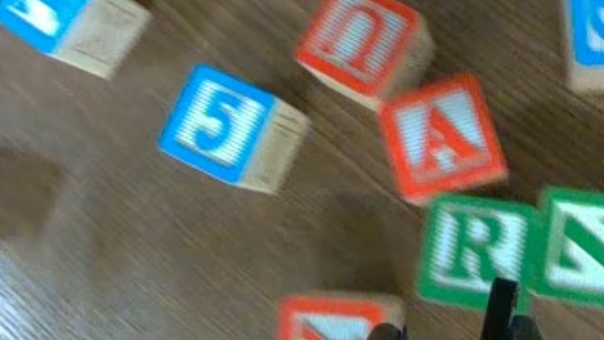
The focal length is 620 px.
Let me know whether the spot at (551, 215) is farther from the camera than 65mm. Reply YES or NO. YES
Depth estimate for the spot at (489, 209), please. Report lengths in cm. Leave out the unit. 16.4
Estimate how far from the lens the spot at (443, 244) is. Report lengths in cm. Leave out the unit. 16.8
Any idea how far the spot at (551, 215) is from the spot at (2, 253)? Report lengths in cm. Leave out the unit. 20.1
